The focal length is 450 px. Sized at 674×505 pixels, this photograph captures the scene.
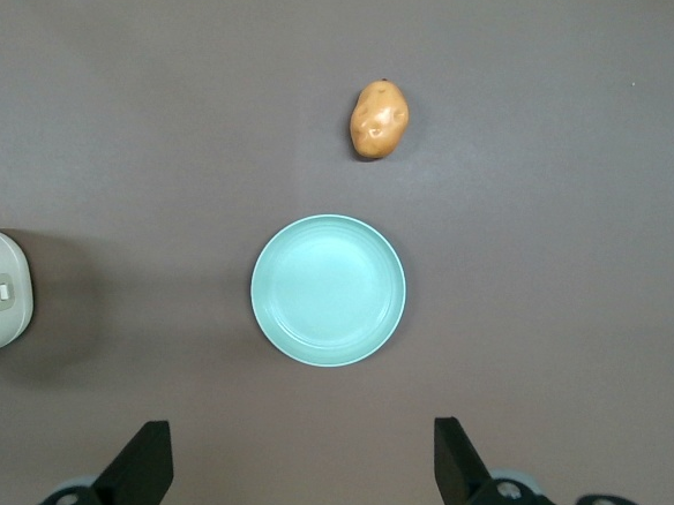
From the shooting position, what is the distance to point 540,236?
591 mm

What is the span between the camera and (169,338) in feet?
1.953

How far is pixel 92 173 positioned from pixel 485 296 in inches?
21.33

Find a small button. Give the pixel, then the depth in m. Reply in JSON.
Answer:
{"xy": [1, 294], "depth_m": 0.515}

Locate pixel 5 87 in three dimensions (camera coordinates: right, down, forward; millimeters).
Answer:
(-422, -211, 563)

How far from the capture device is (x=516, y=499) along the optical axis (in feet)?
0.296

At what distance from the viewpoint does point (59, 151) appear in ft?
1.874

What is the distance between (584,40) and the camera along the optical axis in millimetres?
570

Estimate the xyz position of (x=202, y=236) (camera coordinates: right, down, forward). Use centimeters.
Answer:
(-17.7, -2.0, 58.4)

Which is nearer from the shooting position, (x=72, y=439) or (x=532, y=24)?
(x=532, y=24)

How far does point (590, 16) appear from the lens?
56.7 centimetres

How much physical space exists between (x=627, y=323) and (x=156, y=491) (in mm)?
657

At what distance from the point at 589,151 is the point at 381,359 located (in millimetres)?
388

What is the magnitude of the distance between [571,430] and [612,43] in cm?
52.2

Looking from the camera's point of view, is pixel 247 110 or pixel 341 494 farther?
pixel 341 494

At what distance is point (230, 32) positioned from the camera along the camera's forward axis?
0.562m

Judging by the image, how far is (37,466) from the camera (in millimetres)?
607
